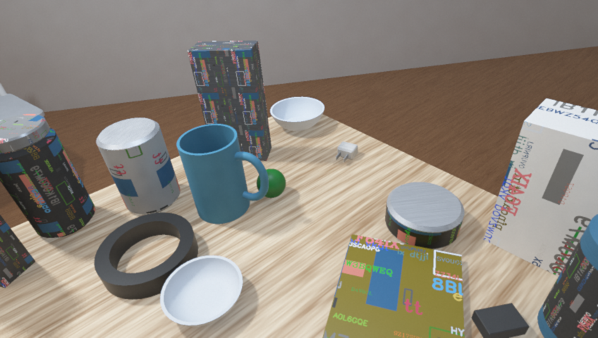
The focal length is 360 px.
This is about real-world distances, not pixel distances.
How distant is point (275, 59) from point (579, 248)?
2.628m

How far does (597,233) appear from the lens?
252mm

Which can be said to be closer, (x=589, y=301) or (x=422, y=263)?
(x=589, y=301)

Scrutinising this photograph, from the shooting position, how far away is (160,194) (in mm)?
466

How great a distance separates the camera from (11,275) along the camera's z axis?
15.70 inches

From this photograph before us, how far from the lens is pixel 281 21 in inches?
100.84

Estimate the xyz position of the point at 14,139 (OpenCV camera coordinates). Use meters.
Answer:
(-0.296, -0.030, 0.373)

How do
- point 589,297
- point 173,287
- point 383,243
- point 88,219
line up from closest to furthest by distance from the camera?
point 589,297
point 173,287
point 383,243
point 88,219

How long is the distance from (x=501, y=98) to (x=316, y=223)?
2408mm

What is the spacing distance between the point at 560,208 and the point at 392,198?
0.524 ft

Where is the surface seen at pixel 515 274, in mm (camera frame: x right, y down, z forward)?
(222, 108, 367)

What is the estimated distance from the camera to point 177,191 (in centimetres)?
49.4

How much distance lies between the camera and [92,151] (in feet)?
7.152

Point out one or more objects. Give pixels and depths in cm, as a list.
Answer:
- mug (218, 172): 41.1 cm
- box (233, 91): 49.7 cm
- jar (42, 177): 40.3 cm
- block (500, 322): 31.3 cm

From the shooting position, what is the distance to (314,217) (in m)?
0.454

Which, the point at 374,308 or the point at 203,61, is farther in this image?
the point at 203,61

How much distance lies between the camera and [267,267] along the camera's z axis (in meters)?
0.394

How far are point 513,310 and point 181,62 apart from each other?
2.688 metres
